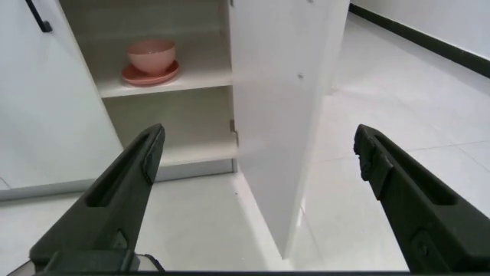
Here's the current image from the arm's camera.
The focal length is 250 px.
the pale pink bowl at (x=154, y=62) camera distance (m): 0.695
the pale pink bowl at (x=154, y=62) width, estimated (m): 0.123
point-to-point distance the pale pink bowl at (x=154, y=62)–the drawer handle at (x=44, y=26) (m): 0.243
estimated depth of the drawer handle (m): 0.525
